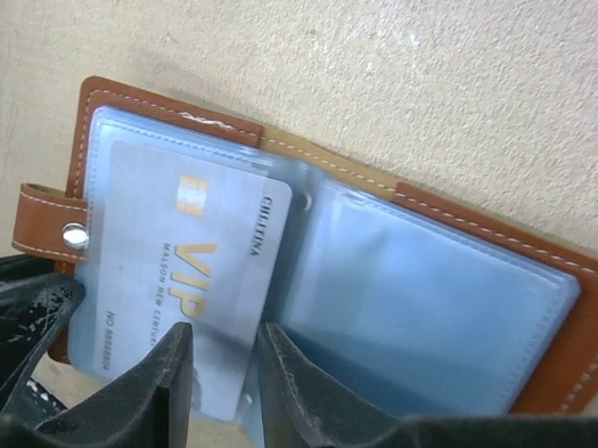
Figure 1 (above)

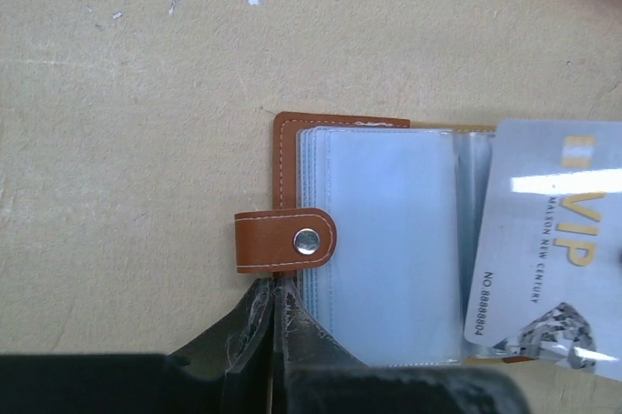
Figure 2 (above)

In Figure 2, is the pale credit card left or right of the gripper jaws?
right
